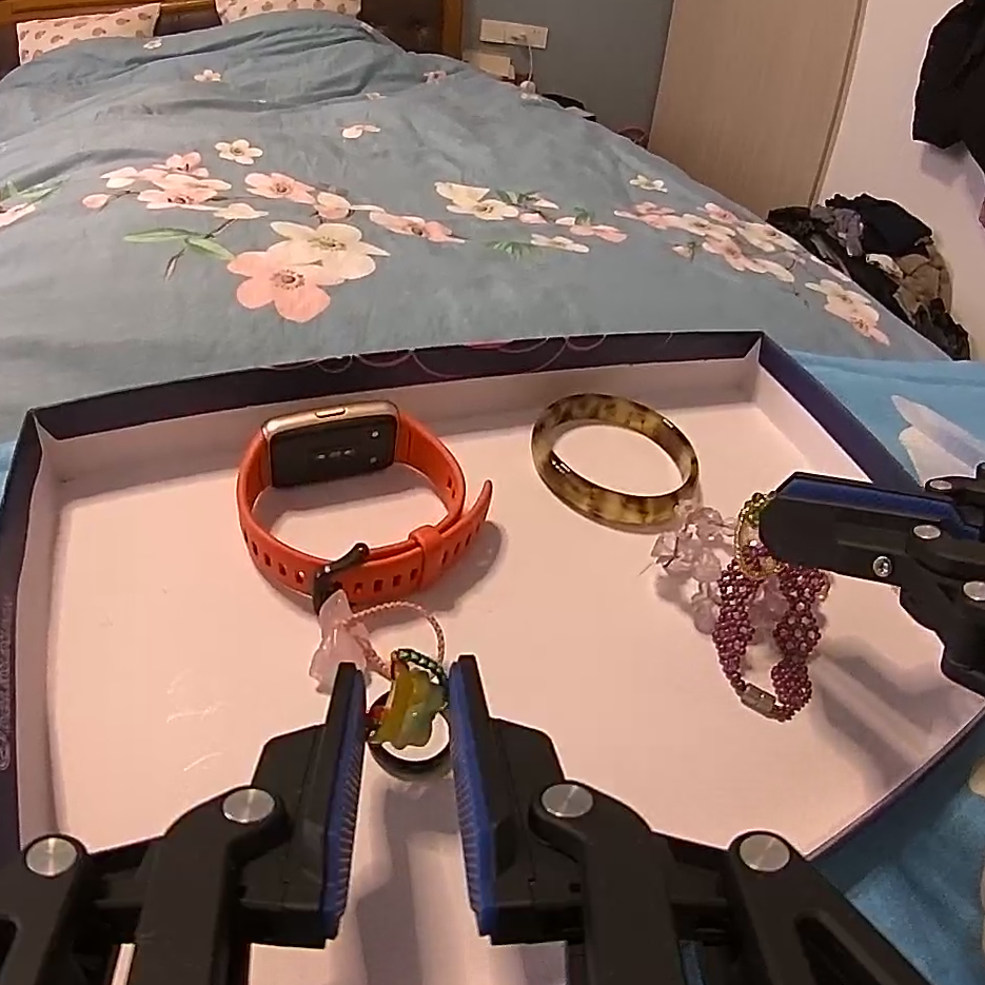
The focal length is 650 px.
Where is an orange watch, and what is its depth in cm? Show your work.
Location: (369, 436)
Edge pixels: (258, 433), (440, 575)
Span in pixels = sqrt((440 - 258)^2 + (575 - 433)^2) = 231 px
Actual span ≈ 6.7 cm
Depth = focal length * actual span / span in pixels = 650 * 6.7 / 231 = 18.9 cm
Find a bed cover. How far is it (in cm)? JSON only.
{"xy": [186, 189], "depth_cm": 52.0}
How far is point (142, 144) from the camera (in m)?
0.650
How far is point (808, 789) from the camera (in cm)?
13.8
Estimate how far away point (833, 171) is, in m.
1.383
